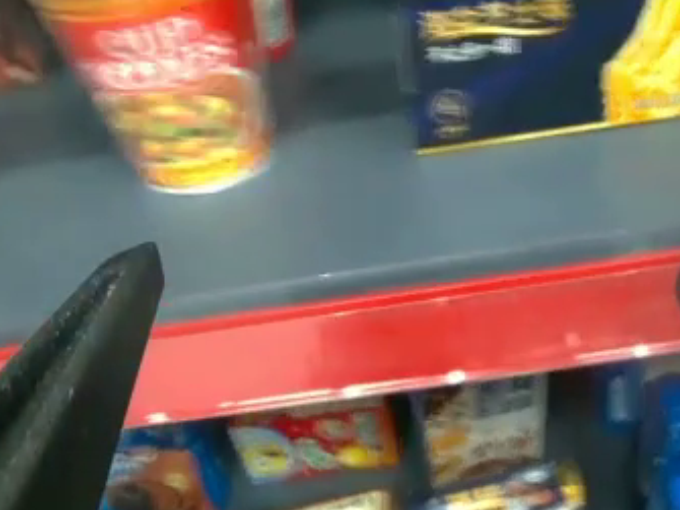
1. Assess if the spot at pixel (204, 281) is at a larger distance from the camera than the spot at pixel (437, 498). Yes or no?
no
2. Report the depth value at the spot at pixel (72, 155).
approximately 14.3 inches
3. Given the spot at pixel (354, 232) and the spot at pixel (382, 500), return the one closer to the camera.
the spot at pixel (354, 232)
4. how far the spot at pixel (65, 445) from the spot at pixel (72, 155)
approximately 12.0 inches
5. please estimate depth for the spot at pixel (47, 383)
approximately 3.6 inches
